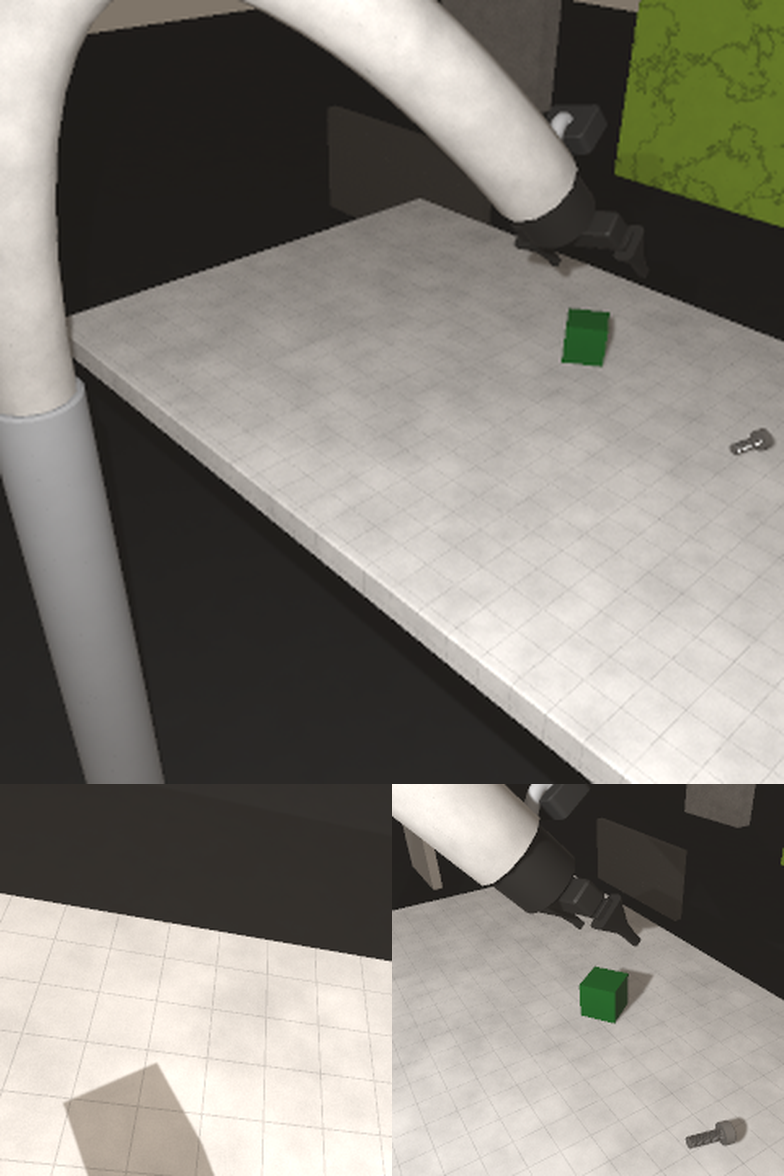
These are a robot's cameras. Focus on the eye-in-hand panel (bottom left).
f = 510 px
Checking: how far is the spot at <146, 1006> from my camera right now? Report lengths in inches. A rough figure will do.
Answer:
10 in
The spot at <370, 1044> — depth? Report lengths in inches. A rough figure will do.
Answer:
11 in
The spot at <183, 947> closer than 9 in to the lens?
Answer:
No
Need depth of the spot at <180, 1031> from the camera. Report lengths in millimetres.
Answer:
259 mm
